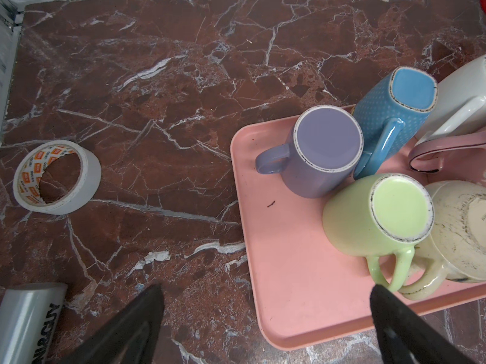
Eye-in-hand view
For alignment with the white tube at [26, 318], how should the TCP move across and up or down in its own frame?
24.7 centimeters left / 12.3 centimeters down
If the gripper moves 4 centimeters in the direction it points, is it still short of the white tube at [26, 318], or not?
yes
